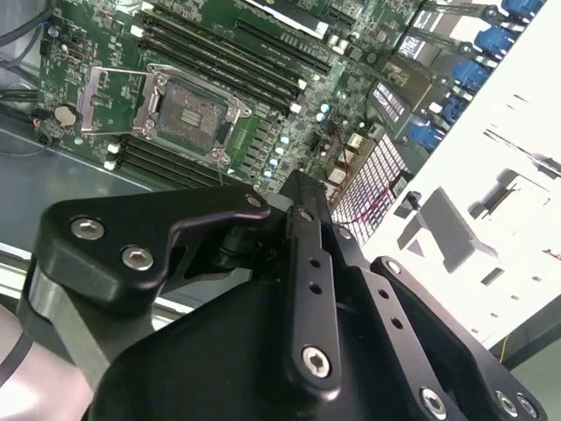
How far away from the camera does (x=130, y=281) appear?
0.067 meters

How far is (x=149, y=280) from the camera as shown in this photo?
0.227 feet

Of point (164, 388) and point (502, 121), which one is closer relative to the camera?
point (164, 388)

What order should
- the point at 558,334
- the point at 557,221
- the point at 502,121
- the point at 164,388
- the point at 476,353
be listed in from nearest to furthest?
the point at 164,388 < the point at 476,353 < the point at 502,121 < the point at 557,221 < the point at 558,334

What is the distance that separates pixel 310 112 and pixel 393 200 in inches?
6.02

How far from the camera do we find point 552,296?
47.3 cm

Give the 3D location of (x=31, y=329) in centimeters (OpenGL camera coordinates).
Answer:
(-5.9, -2.9, -8.2)

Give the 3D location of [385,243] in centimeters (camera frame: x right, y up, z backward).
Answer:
(6.9, -2.3, -22.6)

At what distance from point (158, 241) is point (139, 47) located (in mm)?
286

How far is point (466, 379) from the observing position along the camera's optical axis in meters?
0.086

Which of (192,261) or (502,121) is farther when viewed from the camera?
(502,121)

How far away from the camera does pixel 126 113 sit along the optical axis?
0.341m

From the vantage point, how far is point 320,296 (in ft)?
0.272

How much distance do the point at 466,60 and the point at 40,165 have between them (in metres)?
0.367

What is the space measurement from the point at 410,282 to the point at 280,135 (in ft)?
0.838

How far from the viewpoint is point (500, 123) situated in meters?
0.343

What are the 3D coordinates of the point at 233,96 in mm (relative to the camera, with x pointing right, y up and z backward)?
(-43, 104, -326)

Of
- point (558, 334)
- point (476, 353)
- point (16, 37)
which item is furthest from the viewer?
point (558, 334)

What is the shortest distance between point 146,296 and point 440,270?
45.8 centimetres

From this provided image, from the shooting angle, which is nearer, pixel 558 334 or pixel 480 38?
pixel 480 38

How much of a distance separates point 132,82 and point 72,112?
0.229ft

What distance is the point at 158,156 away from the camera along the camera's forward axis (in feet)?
1.188

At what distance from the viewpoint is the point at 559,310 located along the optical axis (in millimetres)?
1600
